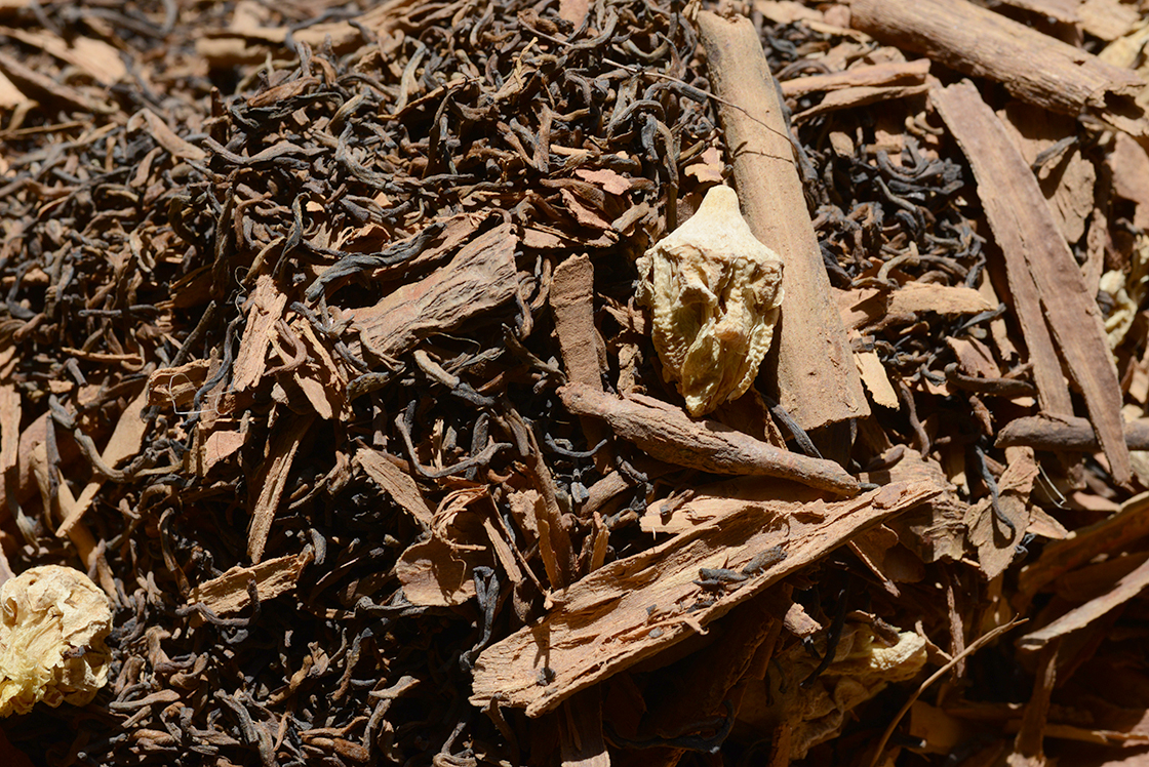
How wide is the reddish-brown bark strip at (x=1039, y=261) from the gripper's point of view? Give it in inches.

About 0.3 inches across.

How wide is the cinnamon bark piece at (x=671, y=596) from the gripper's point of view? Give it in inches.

About 0.4 inches across.

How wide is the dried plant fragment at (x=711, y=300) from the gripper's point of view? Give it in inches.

About 0.7 inches across.

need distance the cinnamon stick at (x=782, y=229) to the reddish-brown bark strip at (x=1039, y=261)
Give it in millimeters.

39 millimeters or so.

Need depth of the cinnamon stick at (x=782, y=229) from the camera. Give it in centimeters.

Estimated at 17.2 centimeters.

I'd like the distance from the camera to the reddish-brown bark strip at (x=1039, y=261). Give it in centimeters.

18.6 centimeters from the camera.

